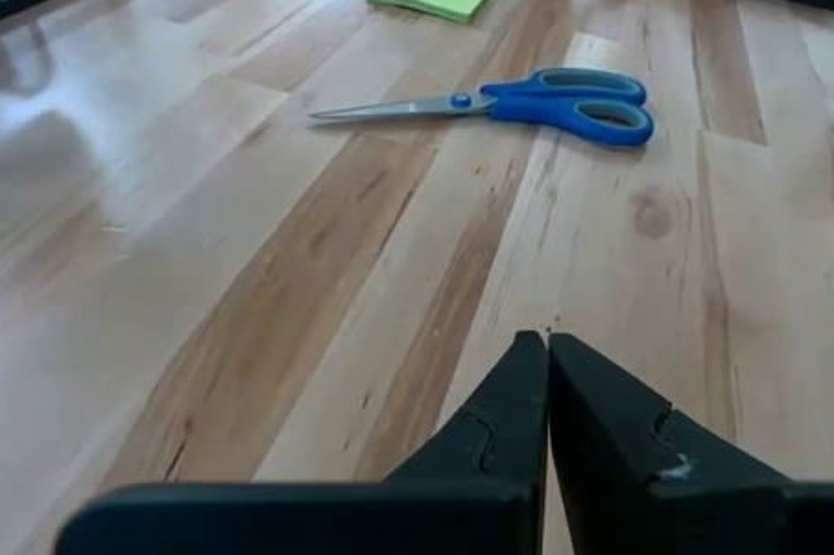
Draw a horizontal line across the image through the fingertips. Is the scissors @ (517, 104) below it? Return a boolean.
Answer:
false
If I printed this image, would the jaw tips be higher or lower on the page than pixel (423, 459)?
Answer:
higher
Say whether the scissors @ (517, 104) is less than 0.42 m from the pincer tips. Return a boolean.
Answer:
true
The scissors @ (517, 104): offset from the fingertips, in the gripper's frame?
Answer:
0.003 m left, then 0.024 m up, then 0.241 m forward
